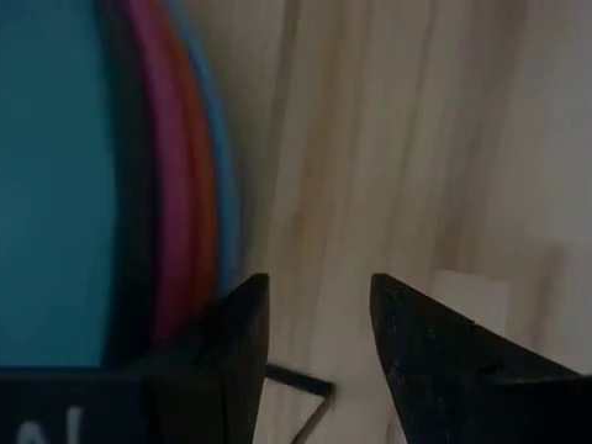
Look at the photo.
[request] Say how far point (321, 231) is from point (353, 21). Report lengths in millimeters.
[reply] 142
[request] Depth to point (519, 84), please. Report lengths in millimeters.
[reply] 231
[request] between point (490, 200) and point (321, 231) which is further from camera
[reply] point (321, 231)
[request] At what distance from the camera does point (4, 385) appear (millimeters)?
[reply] 34
